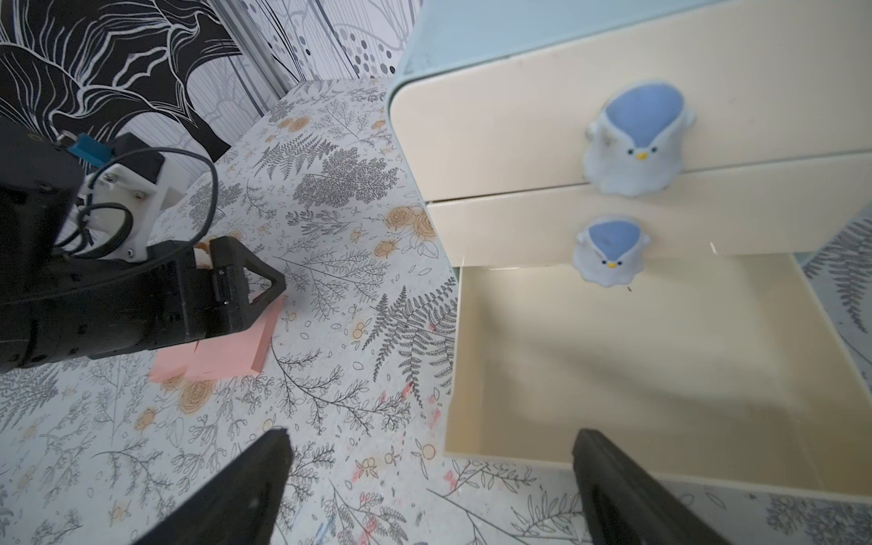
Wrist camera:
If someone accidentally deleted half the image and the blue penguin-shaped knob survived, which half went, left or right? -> Left
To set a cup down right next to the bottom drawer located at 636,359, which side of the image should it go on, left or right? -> Right
